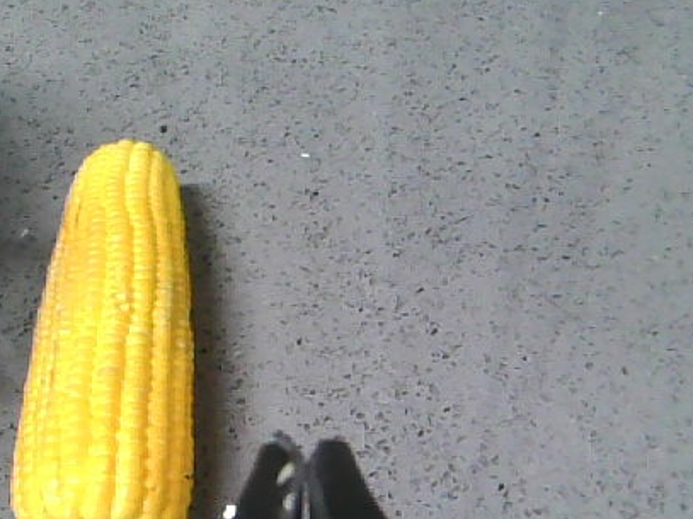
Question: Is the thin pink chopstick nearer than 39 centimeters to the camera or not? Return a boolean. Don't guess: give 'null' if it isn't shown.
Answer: null

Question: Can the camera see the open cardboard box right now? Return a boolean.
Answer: false

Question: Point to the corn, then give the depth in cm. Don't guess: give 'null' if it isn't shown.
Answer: (111, 353), 24.5 centimeters

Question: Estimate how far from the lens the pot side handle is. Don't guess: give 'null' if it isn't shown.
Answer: null

